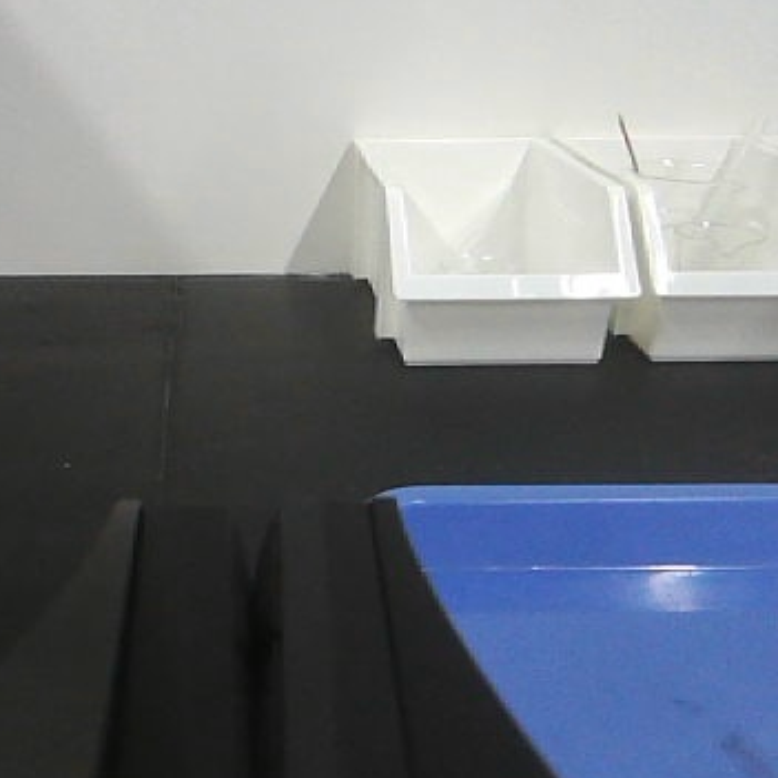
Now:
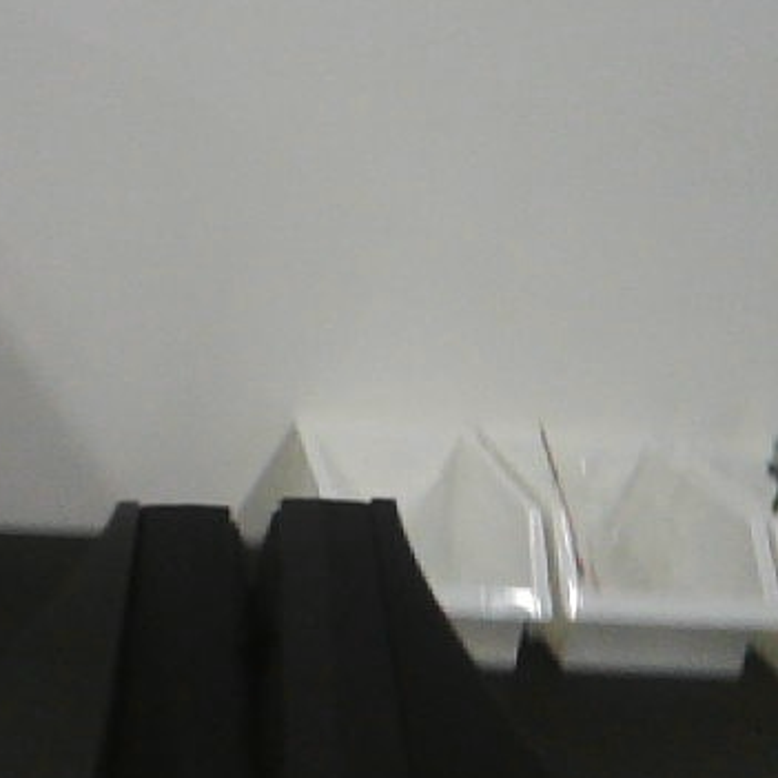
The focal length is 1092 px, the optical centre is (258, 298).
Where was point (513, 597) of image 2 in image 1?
[597, 281]
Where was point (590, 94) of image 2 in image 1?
out of view
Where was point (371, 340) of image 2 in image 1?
[430, 41]
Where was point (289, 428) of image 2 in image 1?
[347, 146]
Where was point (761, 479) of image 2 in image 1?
out of view
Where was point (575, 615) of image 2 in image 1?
[665, 290]
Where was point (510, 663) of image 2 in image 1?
[595, 357]
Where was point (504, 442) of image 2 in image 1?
[579, 142]
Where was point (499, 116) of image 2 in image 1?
out of view
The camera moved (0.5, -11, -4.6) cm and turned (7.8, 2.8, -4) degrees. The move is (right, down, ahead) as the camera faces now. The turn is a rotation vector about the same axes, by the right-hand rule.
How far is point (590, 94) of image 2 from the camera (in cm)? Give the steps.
Match in image 1: out of view, so can't triangulate
Depth by eye ≈ 90.0 cm
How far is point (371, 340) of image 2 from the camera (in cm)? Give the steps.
Match in image 1: (430, 41)
Lens distortion: small
With the camera's turn undone = (430, 41) rotated by (-7.8, -2.8, 4) degrees = (384, 205)
Shift in y = 205 - 340 = -135 px
Pixels from centre = 205 - 298 = -93 px
Depth = (focal length · move down - pixels from centre · move ahead) / shift = (1092 · (-11) - (-93) · (-4.6)) / (-135) = (-12012 - 427.8) / (-135) = -12439.8 / (-135) = 92.1 cm
